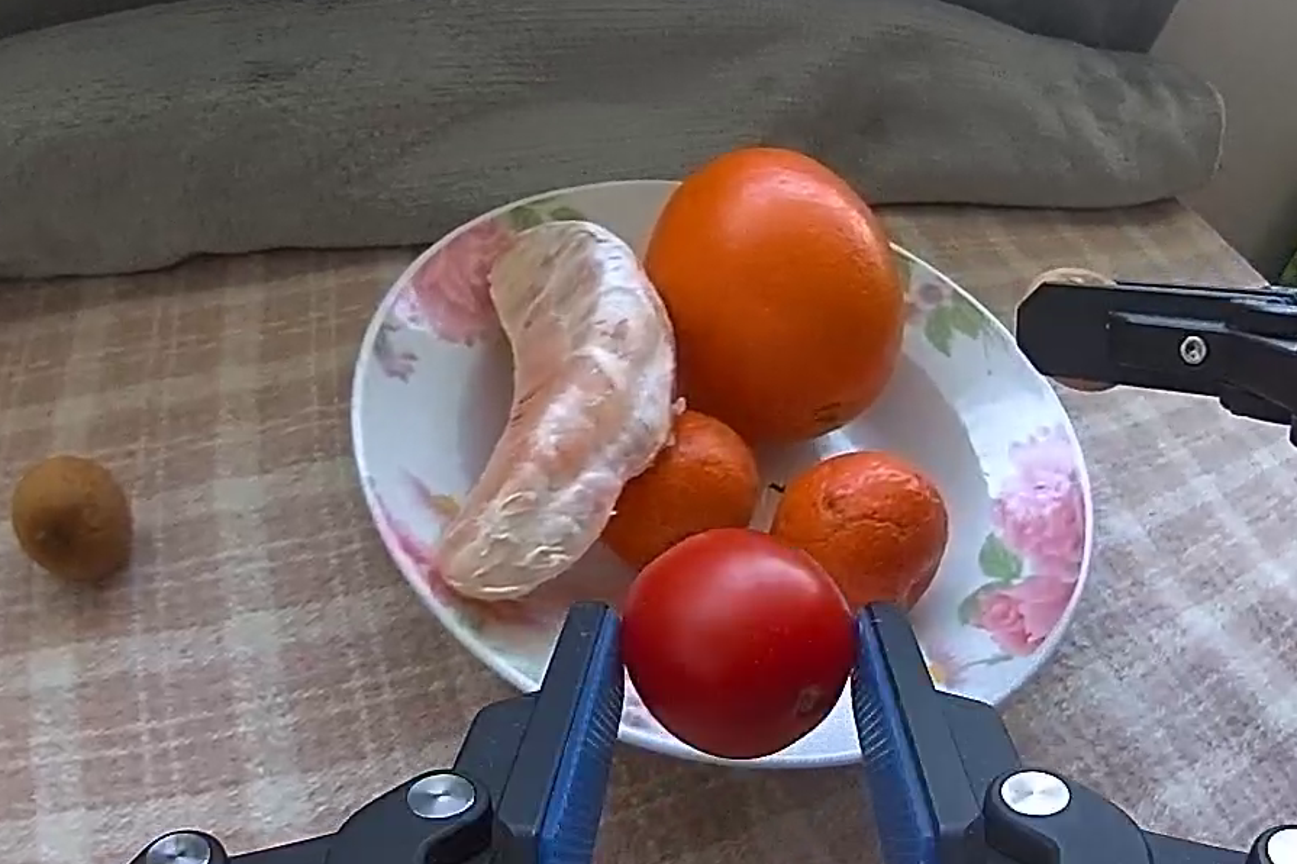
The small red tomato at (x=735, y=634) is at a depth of 0.109 meters.
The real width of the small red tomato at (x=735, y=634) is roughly 0.029 meters.
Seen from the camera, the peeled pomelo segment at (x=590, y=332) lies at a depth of 0.175 meters.
